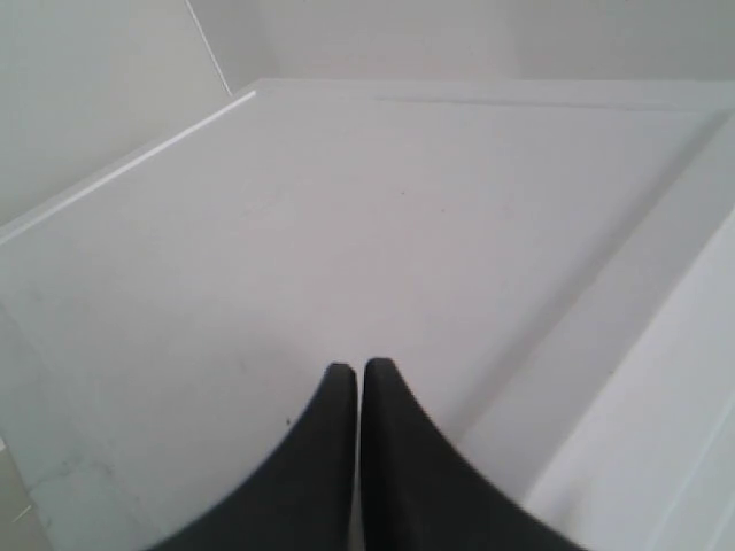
Which object, the surface at (409,23) or the surface at (565,63), has more distance to the camera?
=> surface at (409,23)
Find the depth of the surface at (206,67). Measure in inches. Round it.
=> 35
Please determine how far apart the surface at (126,102) and the surface at (258,509) are. Measure in inches. Round it.
=> 33
Find the depth of the surface at (258,509). Measure in inches. Round it.
=> 3
which one is more distant the surface at (126,102) or the surface at (407,528)
=> surface at (126,102)
how far away is the surface at (496,22) from the camera in this shot
Measure in inches. Round it.
=> 21
Measure how far the surface at (409,23) and the surface at (407,528) are from each other. Measure in inches. Round it.
=> 24
